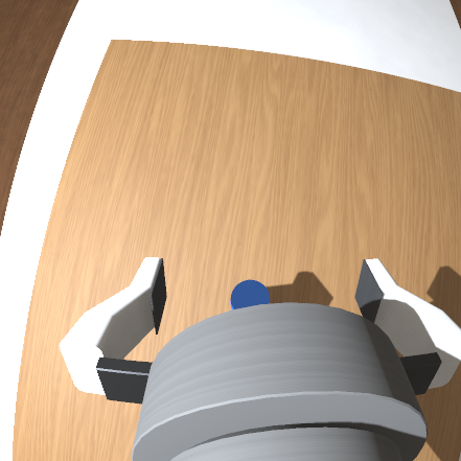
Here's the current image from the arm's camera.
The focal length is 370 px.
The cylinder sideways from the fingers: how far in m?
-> left by 0.004 meters
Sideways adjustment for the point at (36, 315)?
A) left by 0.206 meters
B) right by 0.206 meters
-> A
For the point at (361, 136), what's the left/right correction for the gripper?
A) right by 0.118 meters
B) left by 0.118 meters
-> A
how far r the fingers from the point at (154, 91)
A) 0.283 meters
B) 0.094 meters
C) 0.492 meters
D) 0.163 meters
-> A
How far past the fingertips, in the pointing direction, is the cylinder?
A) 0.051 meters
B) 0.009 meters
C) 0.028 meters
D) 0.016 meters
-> A
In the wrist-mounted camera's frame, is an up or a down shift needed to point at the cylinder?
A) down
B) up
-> A
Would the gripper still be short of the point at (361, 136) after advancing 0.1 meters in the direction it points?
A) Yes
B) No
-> A
